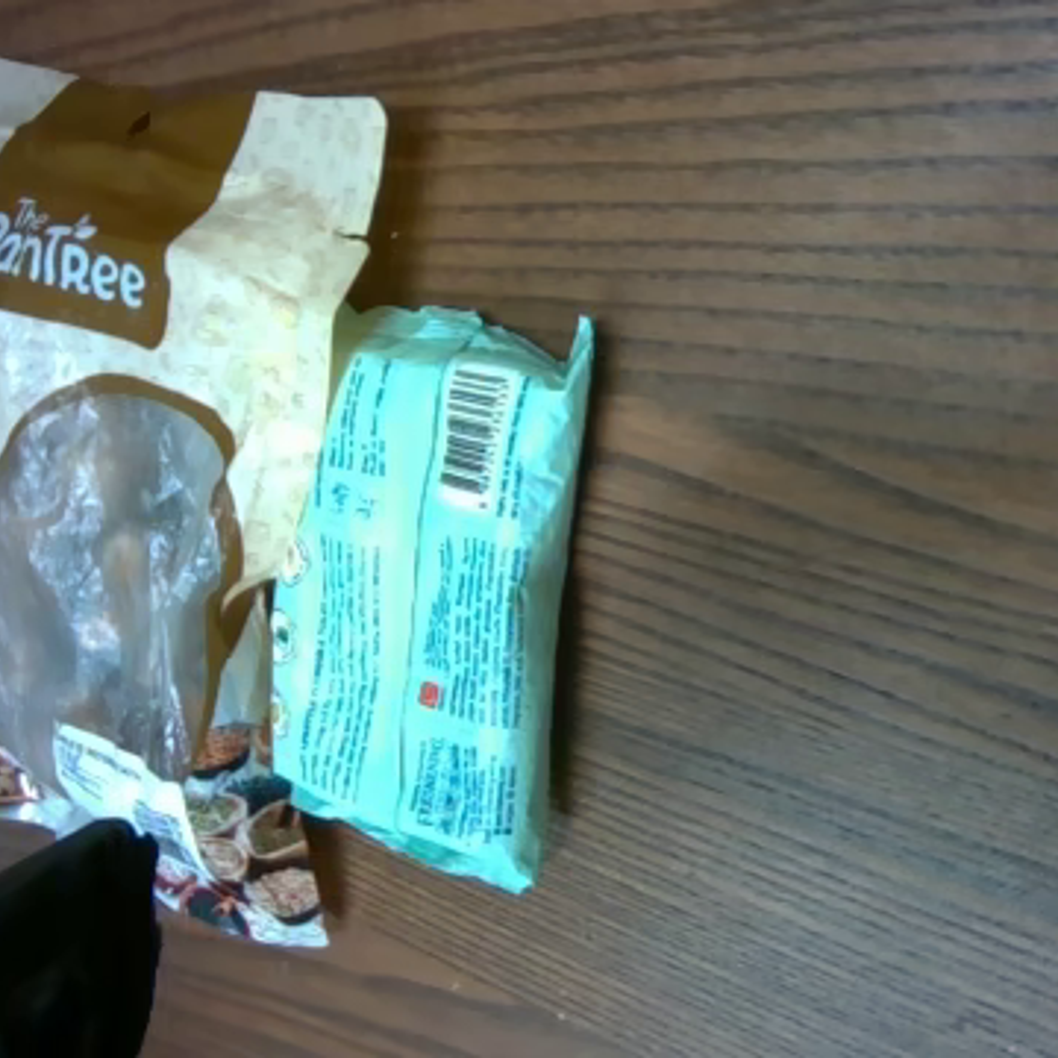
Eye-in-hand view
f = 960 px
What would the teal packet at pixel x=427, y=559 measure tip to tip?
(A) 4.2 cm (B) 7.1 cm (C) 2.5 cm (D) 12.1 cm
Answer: D
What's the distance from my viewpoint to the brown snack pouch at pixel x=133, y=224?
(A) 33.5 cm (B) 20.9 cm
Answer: B
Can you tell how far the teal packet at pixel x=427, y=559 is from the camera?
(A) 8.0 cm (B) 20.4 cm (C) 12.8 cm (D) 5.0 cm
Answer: B
